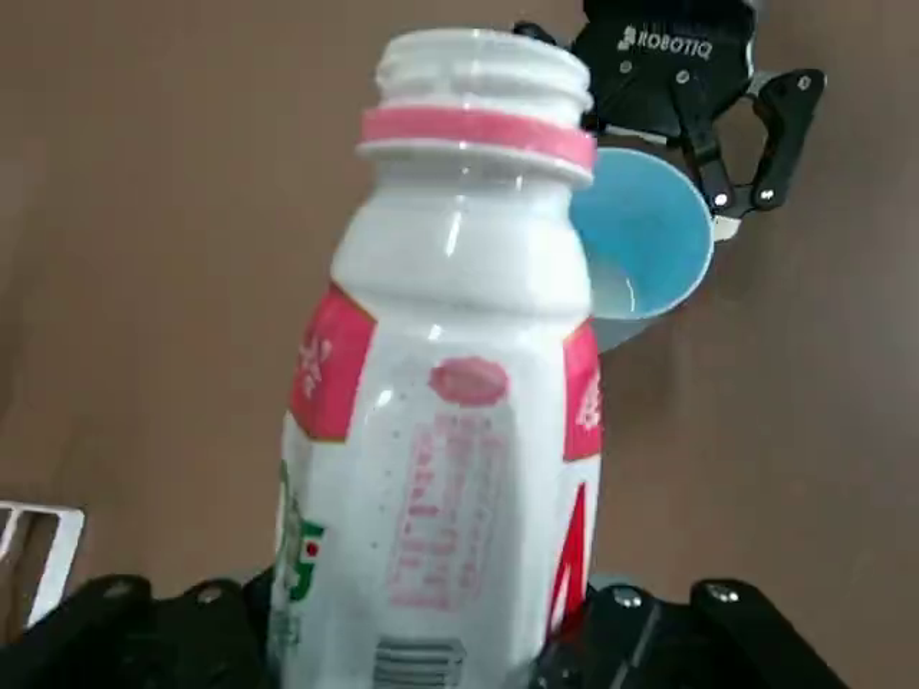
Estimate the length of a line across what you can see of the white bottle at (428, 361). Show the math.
Physical span ~ 5.0 cm
Edge pixels: (300, 353), (598, 373)
Span in the image = sqrt((598 - 300)**2 + (373 - 353)**2) = 299 px
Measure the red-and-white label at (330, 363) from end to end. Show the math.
Physical span ~ 2.3 cm
Edge pixels: (311, 437), (348, 295)
Span in the image = sqrt((348 - 311)**2 + (437 - 295)**2) = 147 px
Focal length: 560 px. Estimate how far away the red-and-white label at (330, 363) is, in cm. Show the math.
Depth = focal length * physical span / span in the image = 560 * 2.3 / 147 = 8.8 cm
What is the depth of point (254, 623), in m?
0.099
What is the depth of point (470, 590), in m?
0.086
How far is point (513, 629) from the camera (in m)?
0.088
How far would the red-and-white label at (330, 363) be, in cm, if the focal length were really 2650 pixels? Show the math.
Depth = focal length * physical span / span in the image = 2650 * 2.3 / 147 = 41.5 cm
